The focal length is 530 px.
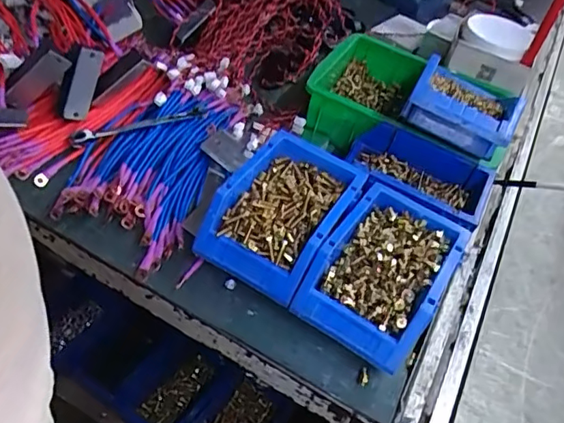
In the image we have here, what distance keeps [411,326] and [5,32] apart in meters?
0.525

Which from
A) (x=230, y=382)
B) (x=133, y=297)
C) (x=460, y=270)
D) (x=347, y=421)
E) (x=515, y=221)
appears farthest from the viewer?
(x=230, y=382)

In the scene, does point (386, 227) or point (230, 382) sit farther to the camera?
point (230, 382)

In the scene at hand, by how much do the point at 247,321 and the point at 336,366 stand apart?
89mm

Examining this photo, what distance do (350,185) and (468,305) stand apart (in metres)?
0.189

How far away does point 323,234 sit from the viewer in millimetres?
477

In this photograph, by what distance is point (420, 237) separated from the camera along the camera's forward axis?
502 mm

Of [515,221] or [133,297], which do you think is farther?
[515,221]

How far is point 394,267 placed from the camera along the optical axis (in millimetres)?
481

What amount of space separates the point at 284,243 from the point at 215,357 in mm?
411

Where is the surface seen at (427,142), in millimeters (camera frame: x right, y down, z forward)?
(162, -77, 590)

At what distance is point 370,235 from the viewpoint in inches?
19.43

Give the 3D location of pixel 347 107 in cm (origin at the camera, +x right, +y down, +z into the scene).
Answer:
(7.6, -12.1, 61.8)

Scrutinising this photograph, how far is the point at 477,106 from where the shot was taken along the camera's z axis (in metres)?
0.611

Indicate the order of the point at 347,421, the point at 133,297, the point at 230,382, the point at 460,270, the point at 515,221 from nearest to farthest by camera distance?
the point at 347,421
the point at 133,297
the point at 460,270
the point at 515,221
the point at 230,382

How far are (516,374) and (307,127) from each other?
14.12 inches

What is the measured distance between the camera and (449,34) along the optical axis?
27.83 inches

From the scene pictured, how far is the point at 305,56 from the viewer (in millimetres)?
724

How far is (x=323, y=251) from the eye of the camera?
0.462m

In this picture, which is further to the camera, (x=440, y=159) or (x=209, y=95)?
(x=209, y=95)

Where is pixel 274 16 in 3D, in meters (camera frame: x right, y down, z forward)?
(-0.011, -0.283, 0.772)

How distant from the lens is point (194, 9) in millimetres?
769

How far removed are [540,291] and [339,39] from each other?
17.14 inches
